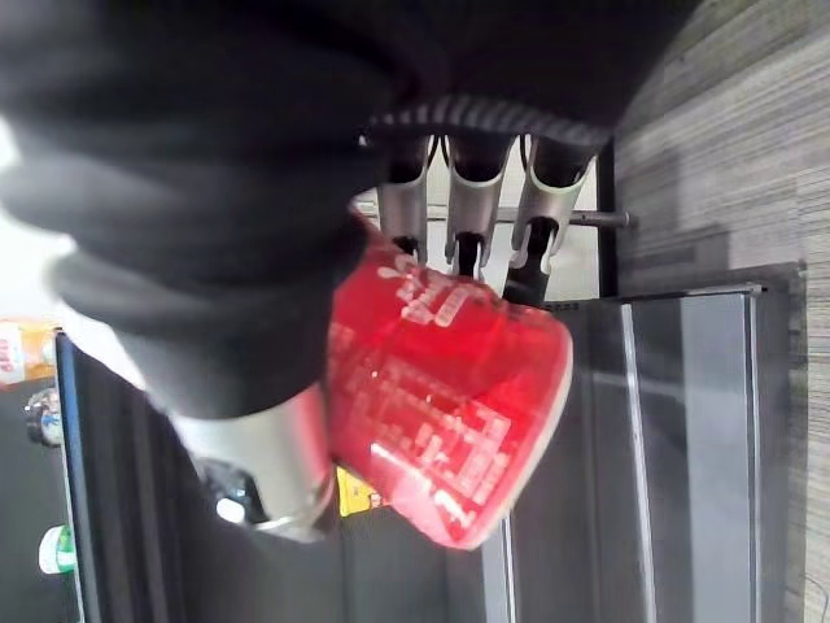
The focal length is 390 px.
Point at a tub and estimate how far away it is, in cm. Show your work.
Position in the image: (453, 391)
Edge pixels: (382, 496), (482, 284)
Size in pixels = sqrt((482 - 382)**2 + (496 - 284)**2) = 234 px
Physical size ~ 5.8 cm
Depth = focal length * physical size / size in pixels = 390 * 5.8 / 234 = 9.7 cm
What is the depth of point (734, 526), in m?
0.57
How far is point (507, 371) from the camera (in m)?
0.09
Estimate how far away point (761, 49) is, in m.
0.58
